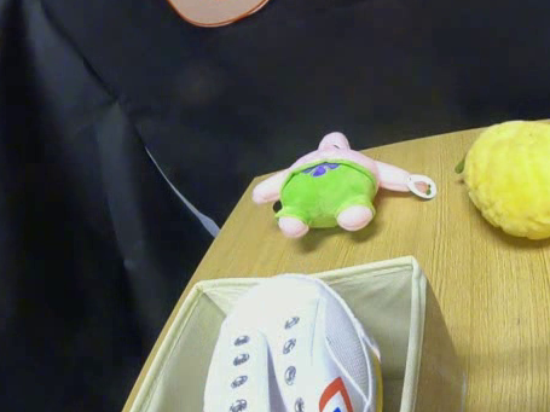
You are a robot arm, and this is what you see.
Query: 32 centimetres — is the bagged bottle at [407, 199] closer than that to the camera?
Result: not in view
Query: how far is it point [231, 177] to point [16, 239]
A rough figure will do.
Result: 57 centimetres
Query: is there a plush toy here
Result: yes
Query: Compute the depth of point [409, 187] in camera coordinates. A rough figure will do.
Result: 55 centimetres
